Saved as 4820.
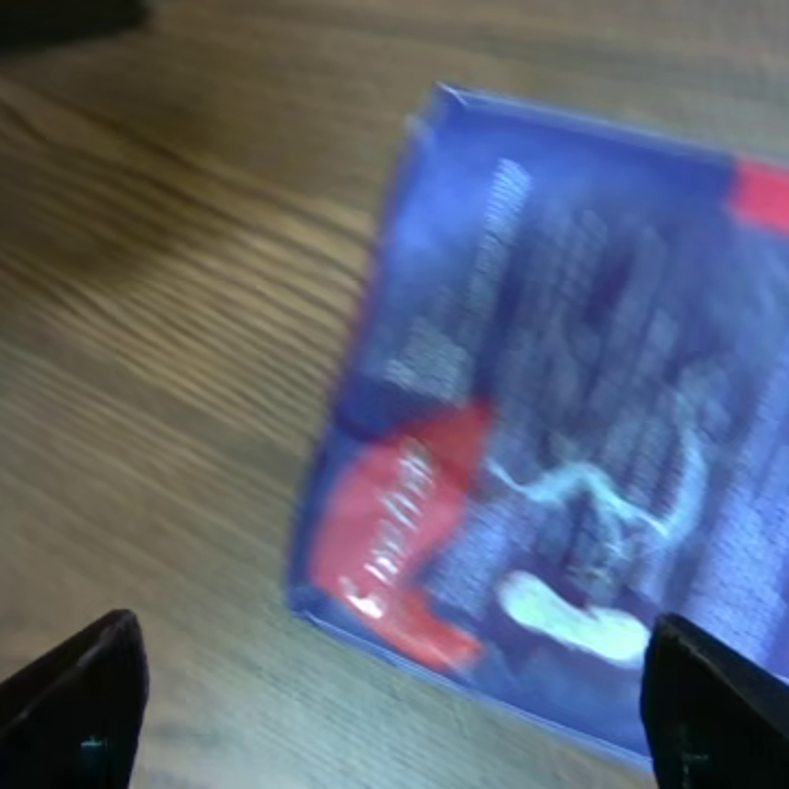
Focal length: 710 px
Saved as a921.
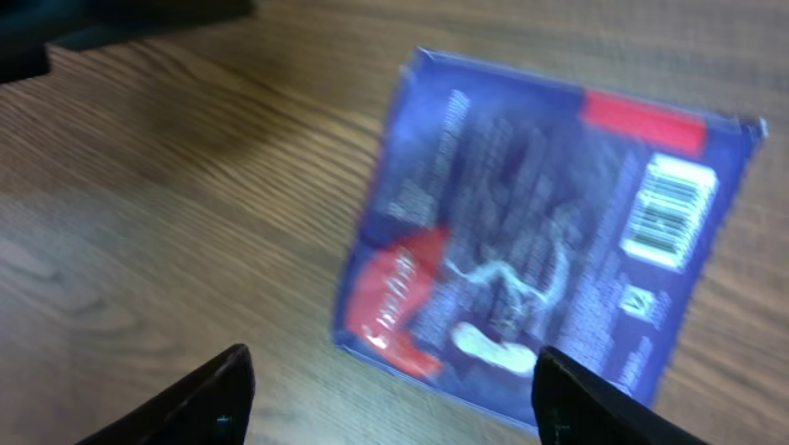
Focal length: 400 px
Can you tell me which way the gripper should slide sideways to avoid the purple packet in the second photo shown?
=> left
